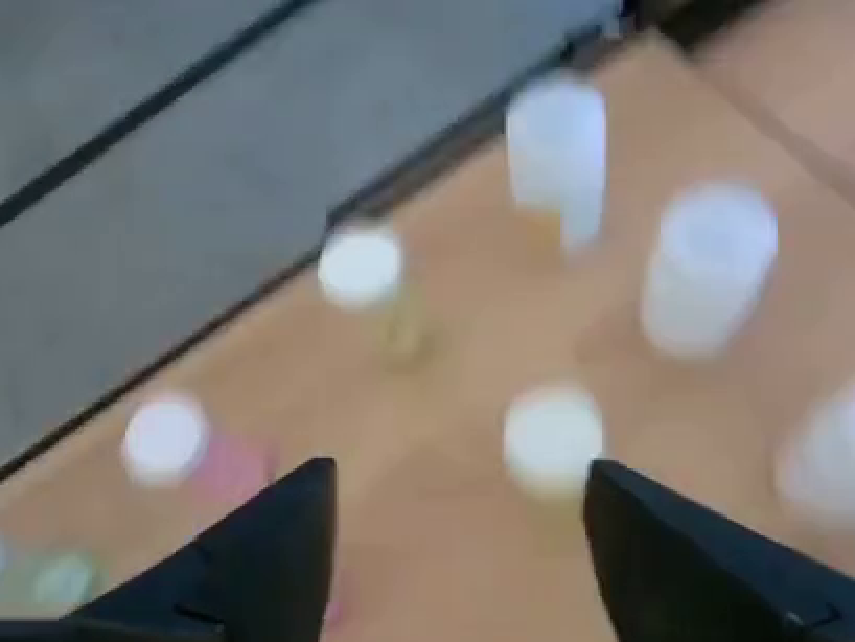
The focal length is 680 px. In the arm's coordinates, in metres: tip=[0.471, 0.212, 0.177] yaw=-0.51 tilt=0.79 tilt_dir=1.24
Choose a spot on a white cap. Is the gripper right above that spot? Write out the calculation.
White cap: pixel (168, 431)
Where the gripper would land: (501, 599)
Error right in the picture ≈ -0.097 m
Error up in the picture ≈ 0.046 m
Picture right, in the arm's axes = (cos(yaw), sin(yaw)) = (cos(-0.51), sin(-0.51)) = (0.873, -0.488)
Picture up, in the arm's axes = (-sin(yaw), cos(yaw)) = (0.488, 0.873)
Move = error right * picture right + error up * picture up = -0.097 * (0.873, -0.488) + 0.046 * (0.488, 0.873) = (-0.062, 0.087) m
Goal = tip + move = (0.471, 0.212) + (-0.062, 0.087) = (0.409, 0.299) m
Length of the move = sqrt((-0.062)^2 + 0.087^2) = 0.107 m
Lined up (within 0.02 m)? 0.107 >= 0.02, so no
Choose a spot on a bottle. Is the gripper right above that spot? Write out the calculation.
Bottle: pixel (711, 262)
Where the gripper would land: (501, 599)
Error right in the picture ≈ 0.068 m
Error up in the picture ≈ 0.081 m
Picture right, in the arm's axes = (cos(yaw), sin(yaw)) = (cos(-0.51), sin(-0.51)) = (0.873, -0.488)
Picture up, in the arm's axes = (-sin(yaw), cos(yaw)) = (0.488, 0.873)
Move = error right * picture right + error up * picture up = 0.068 * (0.873, -0.488) + 0.081 * (0.488, 0.873) = (0.099, 0.038) m
Goal = tip + move = (0.471, 0.212) + (0.099, 0.038) = (0.570, 0.250) m
Length of the move = sqrt(0.099^2 + 0.038^2) = 0.106 m
Lined up (within 0.02 m)? 0.106 >= 0.02, so no
